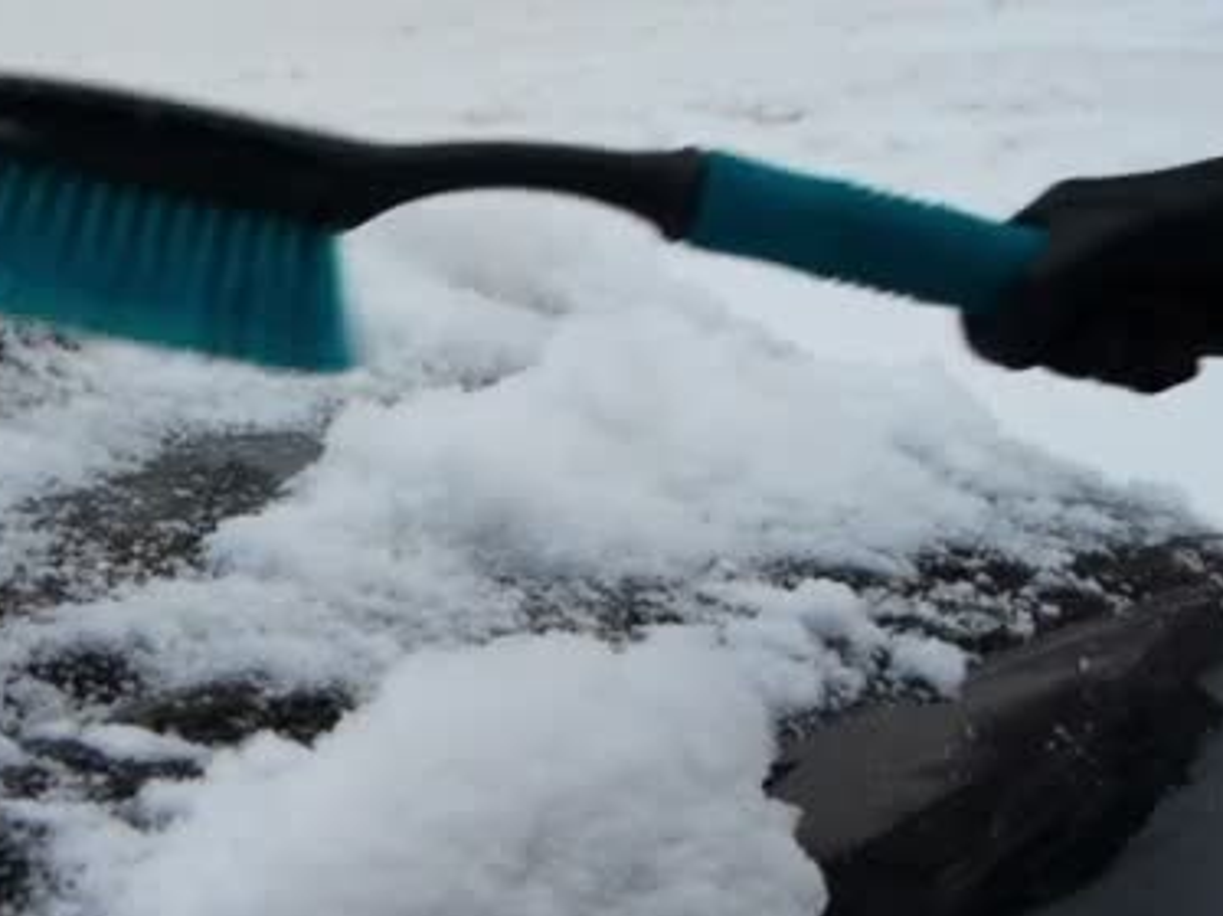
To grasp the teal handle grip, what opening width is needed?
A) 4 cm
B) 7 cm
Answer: A
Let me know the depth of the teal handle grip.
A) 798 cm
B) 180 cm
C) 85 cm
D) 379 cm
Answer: C
